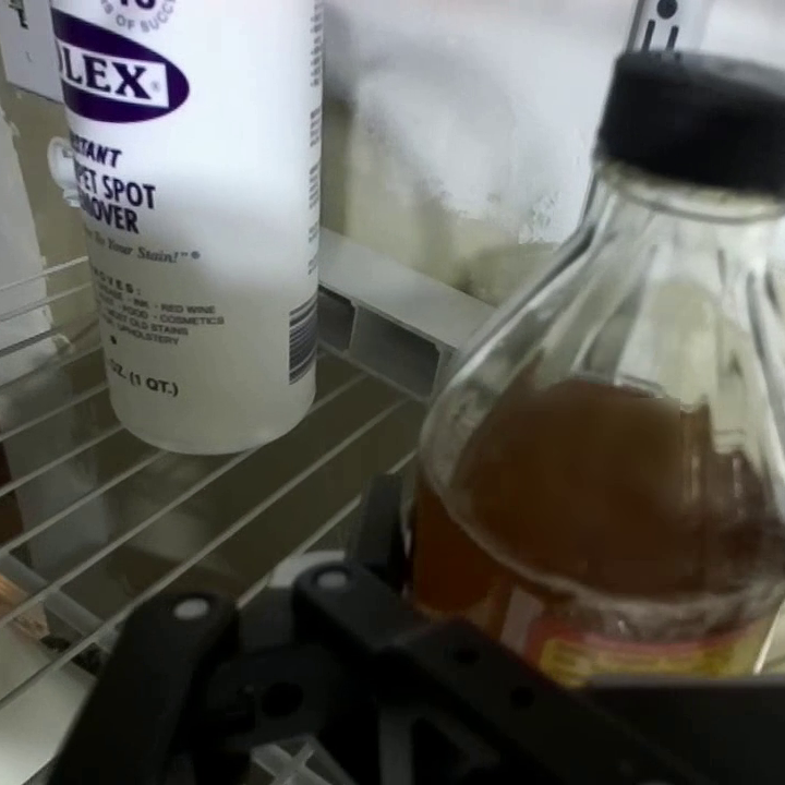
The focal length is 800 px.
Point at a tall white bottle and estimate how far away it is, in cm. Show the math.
Location: (204, 251)
Endpoints: (85, 227), (318, 227)
Span in pixels = 318 - 85 = 233 px
True span ~ 7.4 cm
Distance = focal length * true span / span in pixels = 800 * 7.4 / 233 = 25.4 cm
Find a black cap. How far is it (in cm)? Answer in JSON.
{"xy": [713, 127], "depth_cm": 10.6}
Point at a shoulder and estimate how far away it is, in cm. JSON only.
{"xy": [598, 338], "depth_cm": 12.6}
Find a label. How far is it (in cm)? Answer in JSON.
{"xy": [640, 654], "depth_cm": 12.5}
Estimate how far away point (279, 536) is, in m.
0.292
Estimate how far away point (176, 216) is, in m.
0.247
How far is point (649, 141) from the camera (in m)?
0.111
